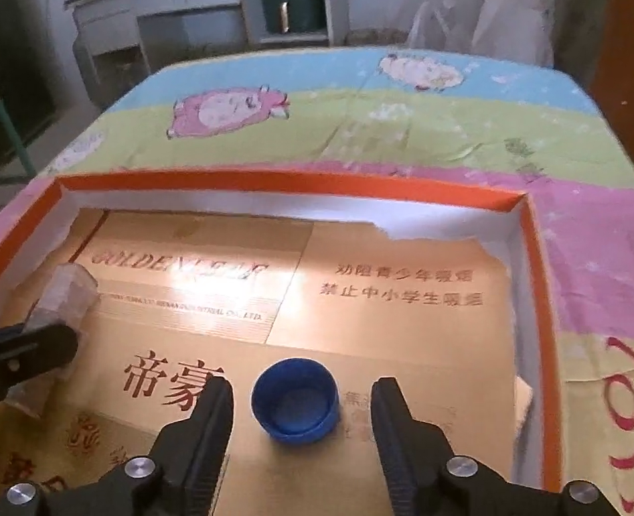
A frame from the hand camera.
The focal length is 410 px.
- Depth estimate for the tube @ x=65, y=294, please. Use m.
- Approx. 0.179 m.
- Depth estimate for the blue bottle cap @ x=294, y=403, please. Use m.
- Approx. 0.143 m.
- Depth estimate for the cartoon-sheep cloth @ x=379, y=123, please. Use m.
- Approx. 0.310 m.
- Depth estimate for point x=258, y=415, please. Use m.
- Approx. 0.134 m.
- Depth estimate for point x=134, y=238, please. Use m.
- Approx. 0.236 m.
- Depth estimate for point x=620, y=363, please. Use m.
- Approx. 0.151 m.
